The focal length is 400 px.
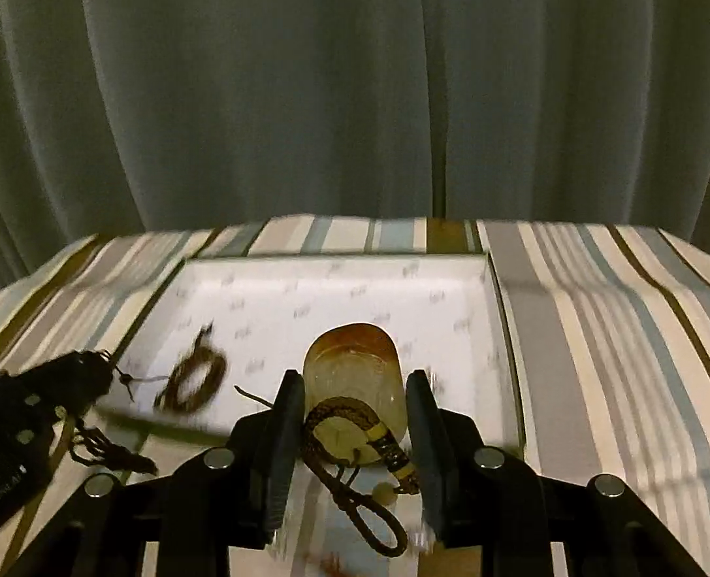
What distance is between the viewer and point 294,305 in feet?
1.284

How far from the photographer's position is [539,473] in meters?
0.225

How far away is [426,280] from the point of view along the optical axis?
1.295 ft

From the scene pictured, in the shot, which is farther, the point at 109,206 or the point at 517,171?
the point at 109,206

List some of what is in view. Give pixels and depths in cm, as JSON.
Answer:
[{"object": "amber pendant", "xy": [356, 384], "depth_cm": 12.3}]

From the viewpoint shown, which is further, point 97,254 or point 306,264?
point 97,254

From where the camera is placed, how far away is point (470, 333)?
1.100 ft

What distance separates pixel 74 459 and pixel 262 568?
0.196 metres

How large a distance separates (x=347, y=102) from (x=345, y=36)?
0.118 meters

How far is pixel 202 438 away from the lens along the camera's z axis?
262 millimetres

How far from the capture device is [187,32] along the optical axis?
0.569 m

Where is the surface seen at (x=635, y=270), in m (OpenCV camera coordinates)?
(0.339, -0.021, 0.401)

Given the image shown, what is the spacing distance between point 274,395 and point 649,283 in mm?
410

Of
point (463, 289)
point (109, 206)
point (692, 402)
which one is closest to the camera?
point (692, 402)

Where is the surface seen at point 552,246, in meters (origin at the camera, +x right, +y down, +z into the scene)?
(0.245, -0.052, 0.455)

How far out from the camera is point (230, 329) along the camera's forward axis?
375 millimetres

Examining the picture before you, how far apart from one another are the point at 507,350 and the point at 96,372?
263 millimetres

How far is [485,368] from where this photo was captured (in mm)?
303
